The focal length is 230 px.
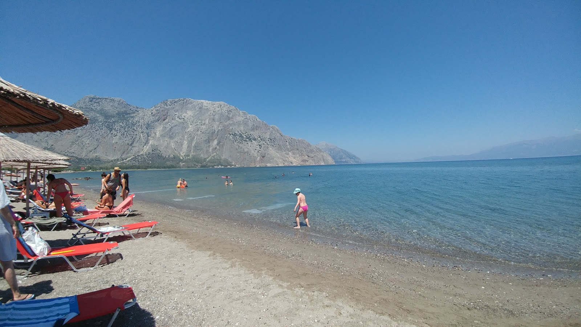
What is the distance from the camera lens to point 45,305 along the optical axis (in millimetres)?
2902

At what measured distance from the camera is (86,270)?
16.4ft

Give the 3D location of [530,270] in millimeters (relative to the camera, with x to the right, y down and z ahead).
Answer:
(6470, 2895, 6184)

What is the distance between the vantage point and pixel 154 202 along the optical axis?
1759 cm

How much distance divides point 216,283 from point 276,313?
1.58m

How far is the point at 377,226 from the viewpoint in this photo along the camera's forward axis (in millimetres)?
10484

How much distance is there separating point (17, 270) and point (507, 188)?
33.8m

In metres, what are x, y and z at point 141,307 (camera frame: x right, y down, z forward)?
(-2.44, 2.36, 3.75)

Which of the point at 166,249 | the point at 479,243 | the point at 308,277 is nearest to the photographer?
the point at 308,277

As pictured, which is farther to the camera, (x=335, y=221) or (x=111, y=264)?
(x=335, y=221)

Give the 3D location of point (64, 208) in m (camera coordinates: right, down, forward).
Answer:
(-10.41, 2.08, 10.57)

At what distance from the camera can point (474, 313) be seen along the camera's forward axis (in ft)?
13.5

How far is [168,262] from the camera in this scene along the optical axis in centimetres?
560

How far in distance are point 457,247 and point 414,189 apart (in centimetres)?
1806

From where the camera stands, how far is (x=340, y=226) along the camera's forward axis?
1048 cm

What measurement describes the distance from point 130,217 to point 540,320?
14207 mm

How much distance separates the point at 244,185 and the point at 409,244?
88.8 feet

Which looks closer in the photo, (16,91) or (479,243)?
(16,91)

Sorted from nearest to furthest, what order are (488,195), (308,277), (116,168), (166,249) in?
(308,277) → (166,249) → (116,168) → (488,195)

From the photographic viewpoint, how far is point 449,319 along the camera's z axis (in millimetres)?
3916

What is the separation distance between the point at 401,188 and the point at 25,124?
28.0 metres

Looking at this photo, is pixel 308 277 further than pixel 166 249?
No

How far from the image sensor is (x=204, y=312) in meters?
3.73
